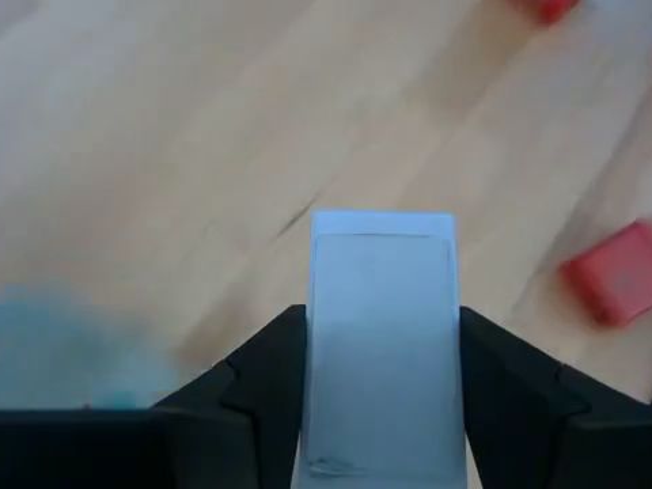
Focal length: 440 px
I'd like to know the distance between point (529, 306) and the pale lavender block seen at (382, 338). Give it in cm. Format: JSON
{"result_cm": 20.1}
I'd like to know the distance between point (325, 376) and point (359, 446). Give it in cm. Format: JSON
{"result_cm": 1.6}
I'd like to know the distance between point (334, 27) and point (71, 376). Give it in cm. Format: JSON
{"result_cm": 28.2}
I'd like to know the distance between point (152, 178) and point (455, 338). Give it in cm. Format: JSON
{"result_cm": 23.3}
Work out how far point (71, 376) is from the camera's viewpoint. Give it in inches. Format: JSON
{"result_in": 9.3}
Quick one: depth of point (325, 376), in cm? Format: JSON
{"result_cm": 9.5}
